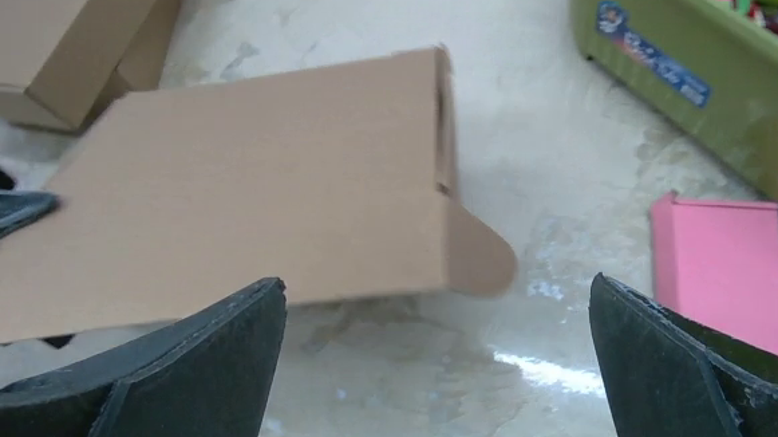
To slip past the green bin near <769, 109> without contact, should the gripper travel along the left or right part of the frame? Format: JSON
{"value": "left"}
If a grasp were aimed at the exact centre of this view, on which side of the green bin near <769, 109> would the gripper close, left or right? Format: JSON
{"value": "left"}
